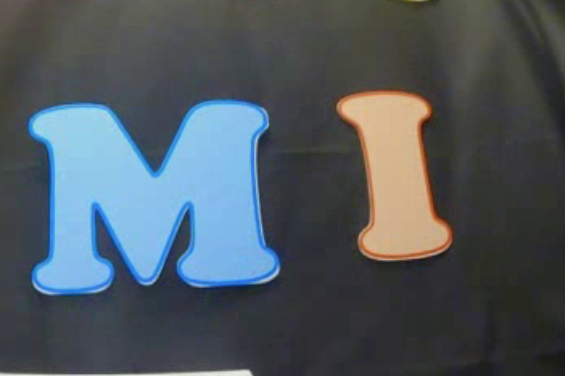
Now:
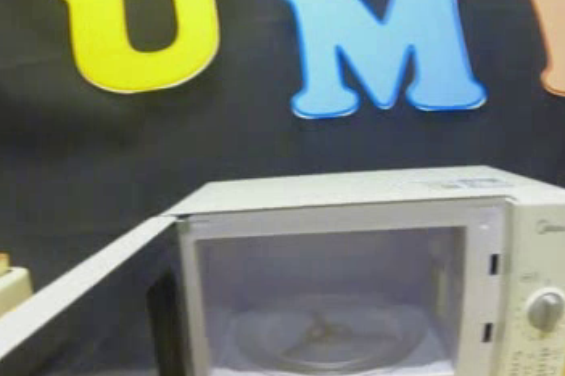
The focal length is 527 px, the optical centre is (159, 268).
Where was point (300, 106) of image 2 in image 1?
[41, 280]
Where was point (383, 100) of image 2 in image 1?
[146, 274]
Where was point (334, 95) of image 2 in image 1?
[83, 267]
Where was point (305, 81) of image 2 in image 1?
[50, 247]
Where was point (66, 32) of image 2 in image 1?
out of view
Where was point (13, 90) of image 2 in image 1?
out of view
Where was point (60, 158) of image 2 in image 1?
out of view
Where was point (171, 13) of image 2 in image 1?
out of view
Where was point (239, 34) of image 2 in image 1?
out of view
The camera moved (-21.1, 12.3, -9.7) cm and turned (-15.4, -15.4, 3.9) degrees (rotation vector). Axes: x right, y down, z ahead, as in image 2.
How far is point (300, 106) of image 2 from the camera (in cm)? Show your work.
Same point in image 1: (41, 280)
Lens distortion: too large to triangulate
Depth by eye ≈ 80.8 cm
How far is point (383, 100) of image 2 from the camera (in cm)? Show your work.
Same point in image 1: (146, 274)
Lens distortion: too large to triangulate
Depth by eye ≈ 76.9 cm
